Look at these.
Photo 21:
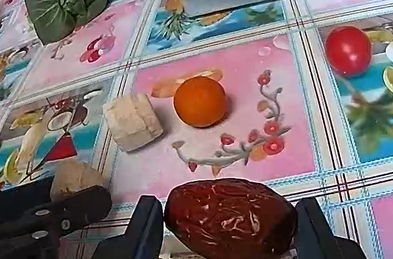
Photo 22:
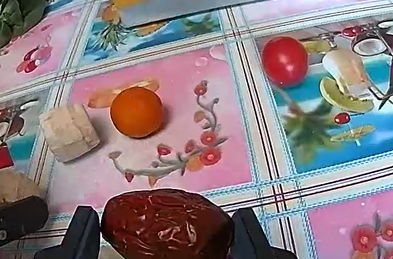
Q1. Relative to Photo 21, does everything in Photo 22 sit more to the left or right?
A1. left

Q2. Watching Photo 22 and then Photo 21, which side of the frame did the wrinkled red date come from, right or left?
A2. left

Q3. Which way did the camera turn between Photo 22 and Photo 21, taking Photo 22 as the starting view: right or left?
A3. left

